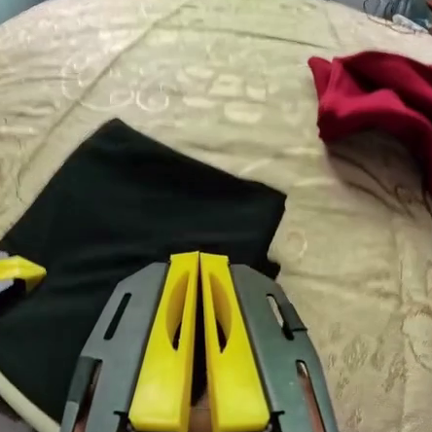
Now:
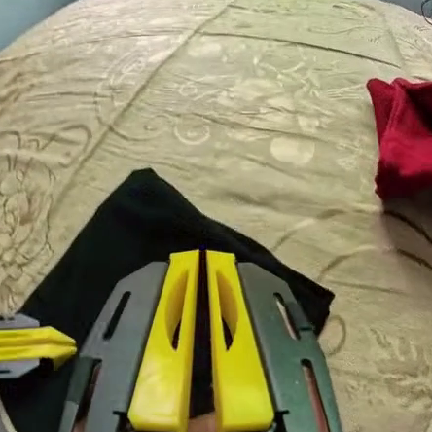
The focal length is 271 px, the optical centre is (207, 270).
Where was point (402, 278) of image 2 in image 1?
[351, 202]
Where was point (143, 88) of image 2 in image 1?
[106, 70]
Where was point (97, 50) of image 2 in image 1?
[60, 44]
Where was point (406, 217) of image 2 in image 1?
[349, 158]
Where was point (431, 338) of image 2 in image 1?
[386, 249]
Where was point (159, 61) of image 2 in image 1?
[120, 50]
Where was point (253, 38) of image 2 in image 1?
[206, 30]
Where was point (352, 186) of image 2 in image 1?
[298, 135]
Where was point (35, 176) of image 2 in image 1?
[4, 146]
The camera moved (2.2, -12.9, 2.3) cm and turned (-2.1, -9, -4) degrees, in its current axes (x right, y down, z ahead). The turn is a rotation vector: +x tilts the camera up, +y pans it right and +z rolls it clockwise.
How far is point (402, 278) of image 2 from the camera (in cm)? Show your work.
In image 1: (351, 202)
Lens distortion: too large to triangulate
Depth by eye ≈ 37.0 cm
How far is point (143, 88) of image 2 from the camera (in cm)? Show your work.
In image 1: (106, 70)
Lens distortion: too large to triangulate
Depth by eye ≈ 62.4 cm
